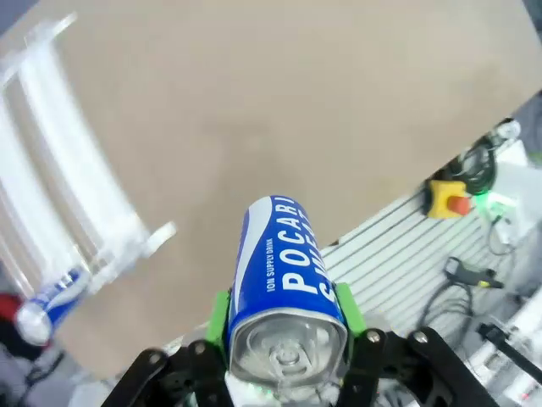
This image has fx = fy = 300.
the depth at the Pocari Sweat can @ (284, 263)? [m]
about 0.129m
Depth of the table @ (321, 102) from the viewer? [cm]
about 40.6cm
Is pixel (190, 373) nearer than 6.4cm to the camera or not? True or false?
false
